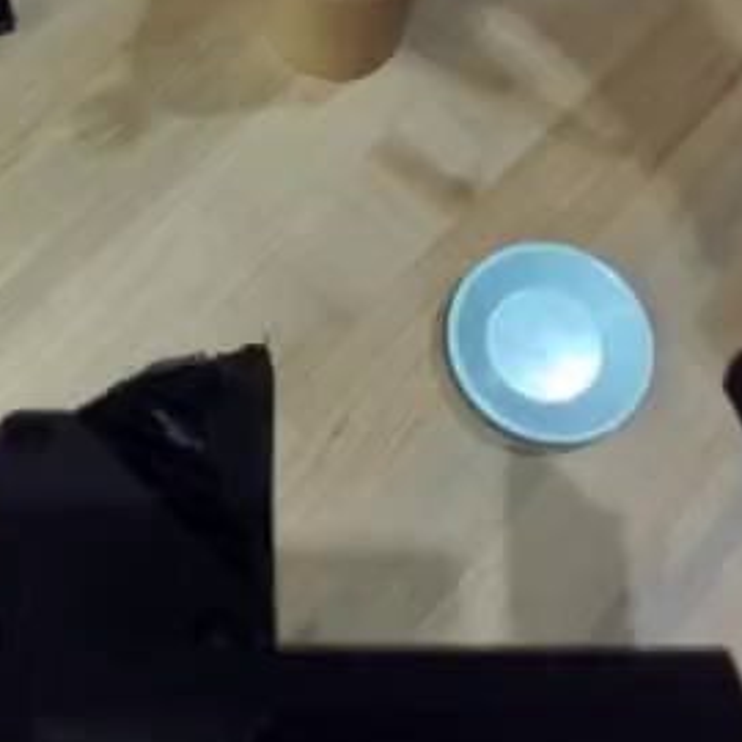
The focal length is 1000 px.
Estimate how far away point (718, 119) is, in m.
0.430
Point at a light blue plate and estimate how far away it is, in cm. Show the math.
Position in the image: (548, 320)
Edge pixels: (446, 344), (652, 344)
Apparent span = 652 - 446 = 206 px
True span ≈ 8.0 cm
Depth = focal length × true span / apparent span = 1000 × 8.0 / 206 = 38.8 cm
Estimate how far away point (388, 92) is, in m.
0.422
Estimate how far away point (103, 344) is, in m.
0.376
